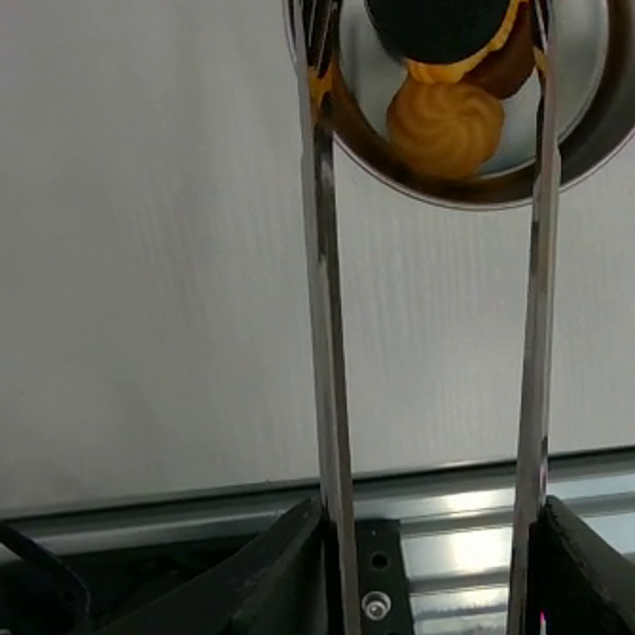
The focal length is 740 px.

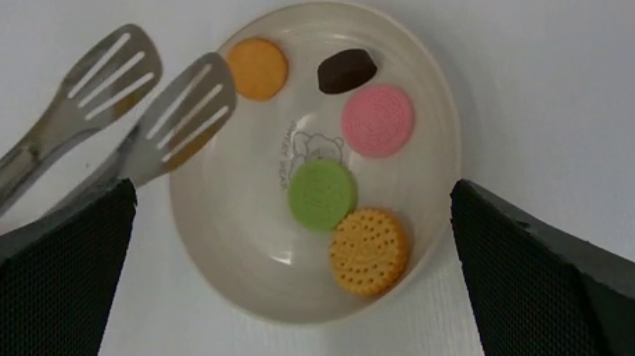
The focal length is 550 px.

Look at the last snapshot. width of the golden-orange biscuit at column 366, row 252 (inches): 1.8
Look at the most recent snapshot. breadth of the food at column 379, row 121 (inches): 1.8
